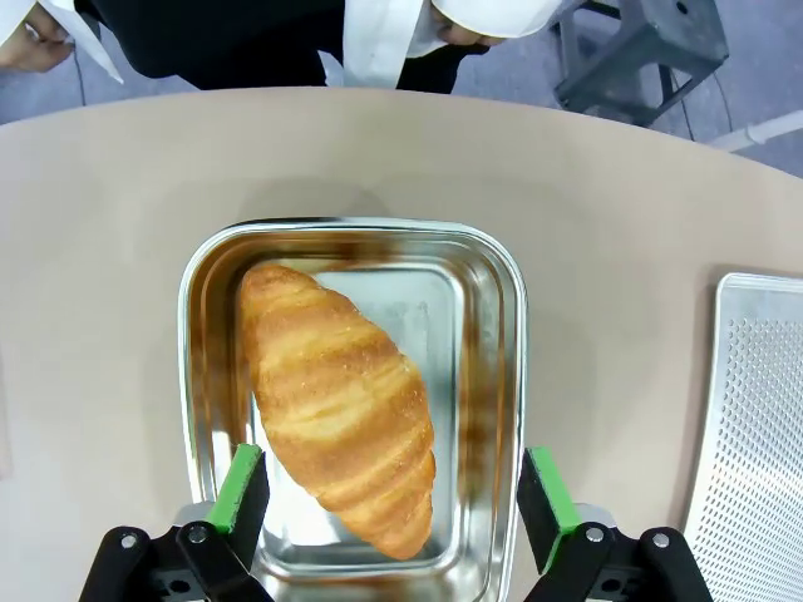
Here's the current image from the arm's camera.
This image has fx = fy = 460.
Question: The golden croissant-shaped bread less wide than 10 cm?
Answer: yes

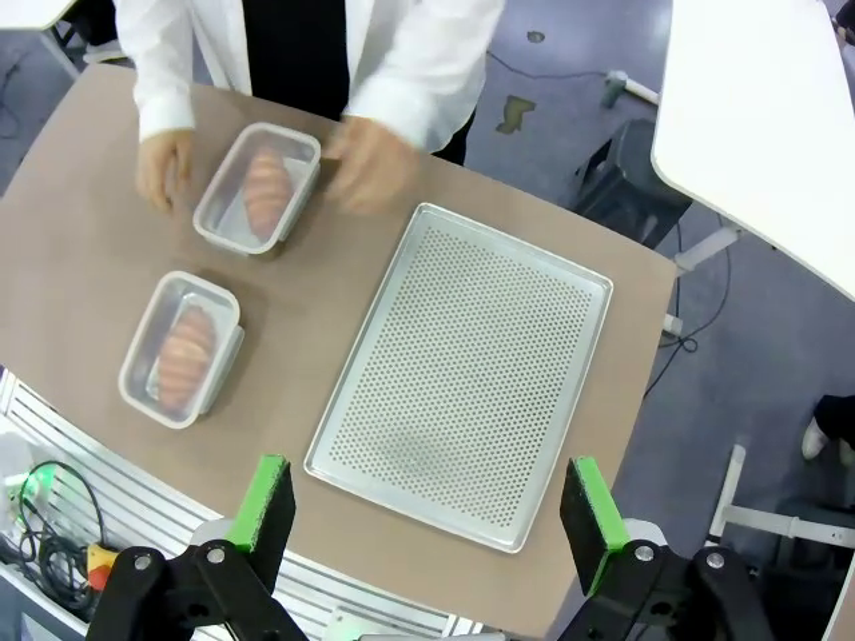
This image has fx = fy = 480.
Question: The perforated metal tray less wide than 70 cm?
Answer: yes

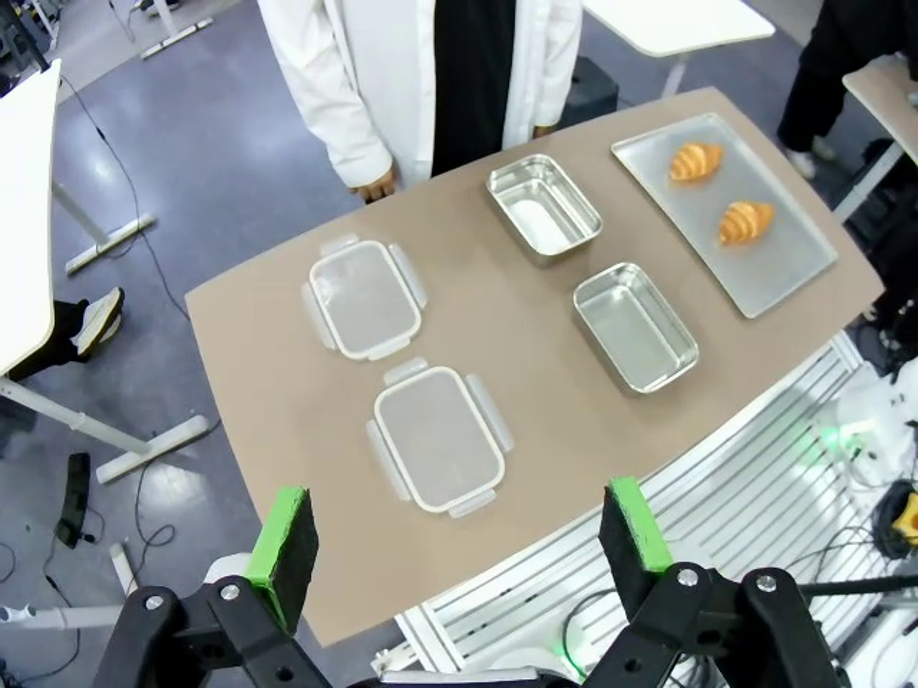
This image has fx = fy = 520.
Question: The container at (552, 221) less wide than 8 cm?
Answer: no

